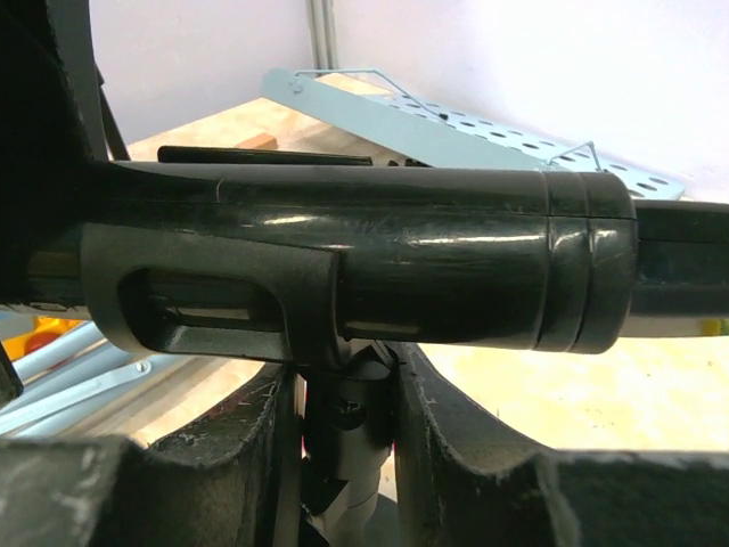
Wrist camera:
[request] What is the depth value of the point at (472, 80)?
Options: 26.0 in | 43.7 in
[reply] 26.0 in
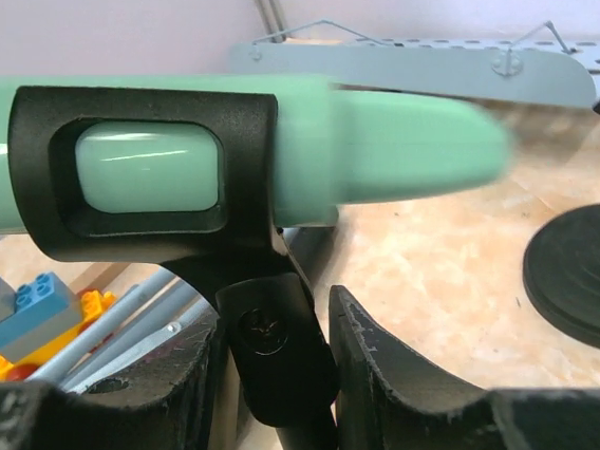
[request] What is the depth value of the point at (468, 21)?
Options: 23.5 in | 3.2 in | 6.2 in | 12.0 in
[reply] 23.5 in
